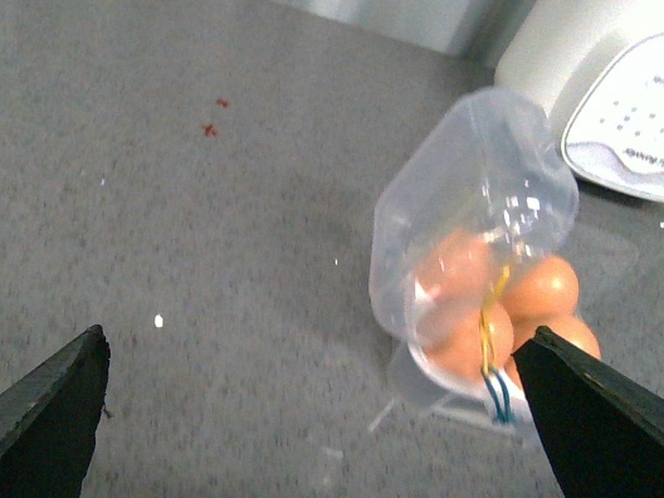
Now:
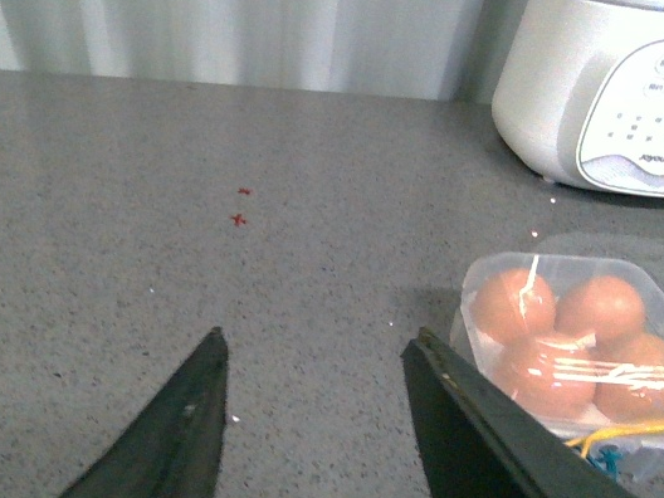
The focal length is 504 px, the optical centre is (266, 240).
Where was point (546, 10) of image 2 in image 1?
out of view
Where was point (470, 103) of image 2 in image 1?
[477, 64]
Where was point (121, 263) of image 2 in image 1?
[77, 148]
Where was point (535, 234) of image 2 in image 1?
hidden
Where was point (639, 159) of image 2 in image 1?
[622, 152]
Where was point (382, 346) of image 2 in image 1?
[322, 281]
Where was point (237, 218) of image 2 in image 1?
[208, 128]
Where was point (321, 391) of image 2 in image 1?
[250, 312]
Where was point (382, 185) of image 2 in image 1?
[365, 126]
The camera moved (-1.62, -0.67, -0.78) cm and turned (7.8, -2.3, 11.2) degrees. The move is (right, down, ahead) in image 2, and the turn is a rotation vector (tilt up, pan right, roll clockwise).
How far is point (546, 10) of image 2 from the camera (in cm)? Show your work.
Match in image 1: out of view, so can't triangulate
Depth ≈ 45.5 cm
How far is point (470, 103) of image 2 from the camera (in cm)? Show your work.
Match in image 1: (477, 64)
Lens distortion: small
With the camera's turn undone = (477, 64) rotated by (-7.8, 2.3, -11.2) degrees = (461, 97)
Disparity in x = 461 - 470 = -9 px, too small to triangulate
Depth ≈ 68.5 cm
